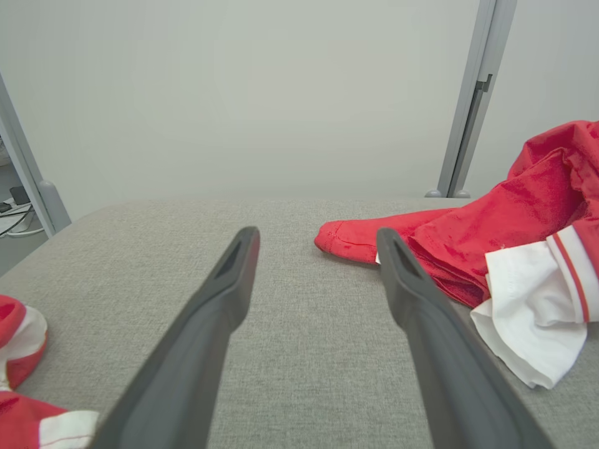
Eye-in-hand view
Question: Find the depth of the spot at pixel (105,298). Measure in centimetres.
Answer: Around 27.3 cm.

Question: Is the red garment at (552,212) further away from the camera than the spot at pixel (185,189)? Return a boolean.
Answer: False

Question: Estimate the distance from the camera to the spot at pixel (352,86). Measure in centimetres.
Answer: Around 60.6 cm.

Question: distance from camera to the spot at pixel (443,193), in centimetres?
Answer: Around 71.1 cm.

Question: Tell me if the spot at pixel (262,144) is beyond 200 cm from the camera. Return a boolean.
Answer: False

